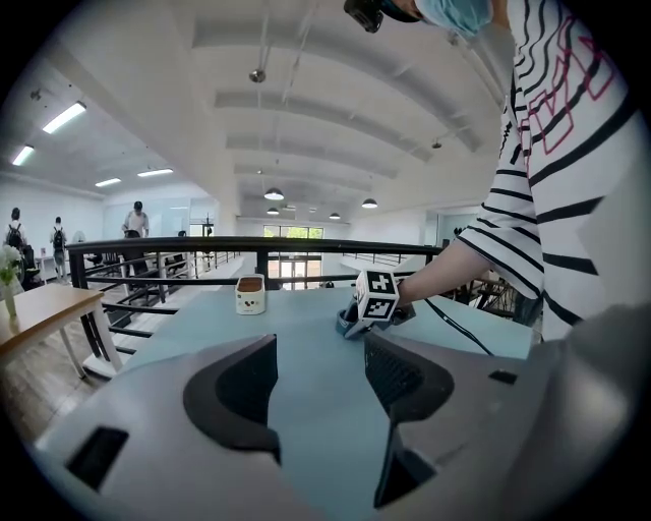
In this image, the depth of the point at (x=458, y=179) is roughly 3461 millimeters.
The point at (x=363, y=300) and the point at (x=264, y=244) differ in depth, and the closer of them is the point at (x=363, y=300).
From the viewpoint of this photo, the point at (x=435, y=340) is 374 millimeters away.
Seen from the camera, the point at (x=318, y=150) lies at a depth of 4314 millimeters.
